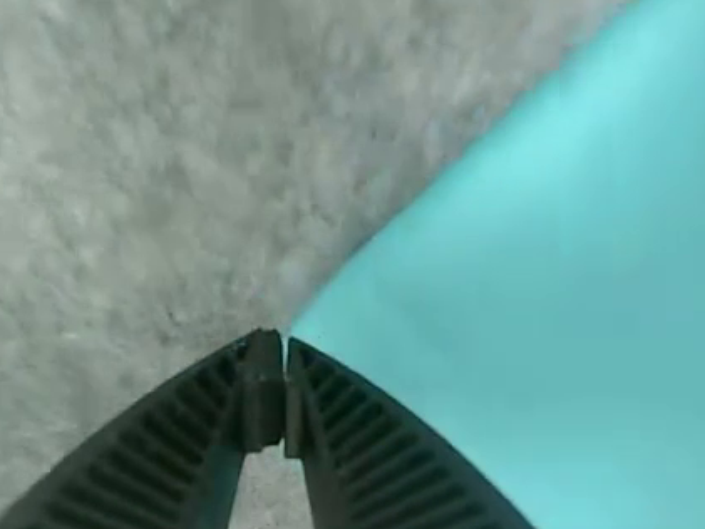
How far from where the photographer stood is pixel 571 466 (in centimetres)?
17.3

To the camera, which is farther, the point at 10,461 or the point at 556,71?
the point at 10,461

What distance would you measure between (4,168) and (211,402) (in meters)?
0.08

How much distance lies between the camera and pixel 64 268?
16.2 cm

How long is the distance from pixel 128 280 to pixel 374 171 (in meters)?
0.06

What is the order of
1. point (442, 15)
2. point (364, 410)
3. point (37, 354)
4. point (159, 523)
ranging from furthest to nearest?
point (37, 354) → point (442, 15) → point (364, 410) → point (159, 523)

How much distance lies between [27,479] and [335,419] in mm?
105

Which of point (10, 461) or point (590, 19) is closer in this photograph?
point (590, 19)

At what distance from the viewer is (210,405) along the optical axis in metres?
0.11

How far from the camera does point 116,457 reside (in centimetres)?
9.8

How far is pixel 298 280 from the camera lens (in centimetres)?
16.2

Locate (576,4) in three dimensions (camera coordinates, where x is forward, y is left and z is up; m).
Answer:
(0.144, -0.043, 0.050)

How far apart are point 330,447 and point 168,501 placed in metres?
0.02

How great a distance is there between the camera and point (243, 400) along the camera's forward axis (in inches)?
4.66

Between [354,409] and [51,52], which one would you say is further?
[51,52]

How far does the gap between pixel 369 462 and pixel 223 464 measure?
0.02 metres

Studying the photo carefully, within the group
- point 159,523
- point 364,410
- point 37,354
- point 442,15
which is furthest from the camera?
point 37,354

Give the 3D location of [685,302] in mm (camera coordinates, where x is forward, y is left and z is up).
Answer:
(163, -71, -8)

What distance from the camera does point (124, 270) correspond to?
162 millimetres

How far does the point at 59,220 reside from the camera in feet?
0.52

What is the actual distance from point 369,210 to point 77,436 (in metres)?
0.09

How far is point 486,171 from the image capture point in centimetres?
15.8

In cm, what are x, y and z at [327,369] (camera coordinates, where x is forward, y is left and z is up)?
(12.3, 0.4, -1.7)
